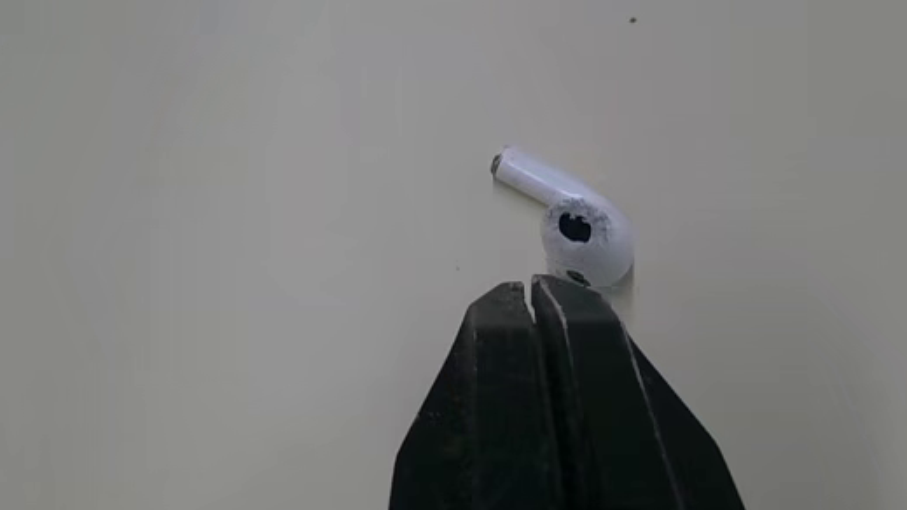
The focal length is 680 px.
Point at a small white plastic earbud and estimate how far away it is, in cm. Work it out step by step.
Pixel: (586, 234)
Edge pixels: (493, 160), (624, 275)
Size in the image = sqrt((624 - 493)**2 + (275 - 160)**2) = 174 px
Physical size ~ 3.1 cm
Distance = focal length * physical size / size in the image = 680 * 3.1 / 174 = 12.1 cm
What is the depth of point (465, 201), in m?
0.121
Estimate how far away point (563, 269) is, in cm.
11.8
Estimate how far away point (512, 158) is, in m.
0.121
